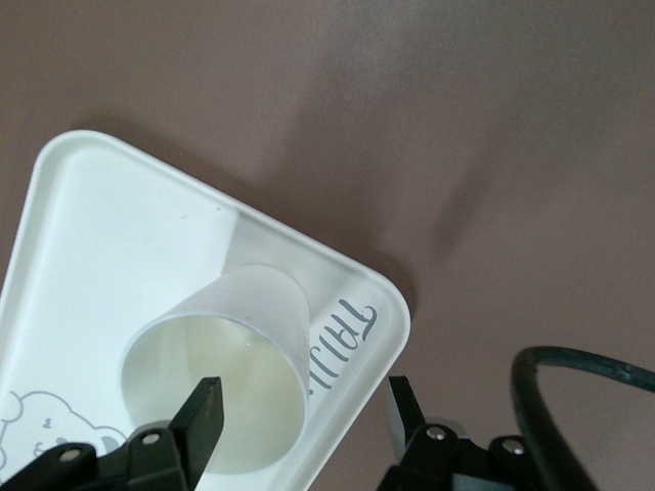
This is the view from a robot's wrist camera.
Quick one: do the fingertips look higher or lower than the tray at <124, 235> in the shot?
lower
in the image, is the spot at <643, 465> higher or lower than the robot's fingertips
lower
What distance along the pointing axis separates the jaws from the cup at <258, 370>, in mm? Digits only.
55
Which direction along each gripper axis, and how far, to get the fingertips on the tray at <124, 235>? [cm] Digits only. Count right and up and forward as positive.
(-10.7, 5.9, 7.1)
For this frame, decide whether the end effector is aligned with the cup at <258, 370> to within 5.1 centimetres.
yes
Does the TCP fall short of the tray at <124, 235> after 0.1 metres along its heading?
no
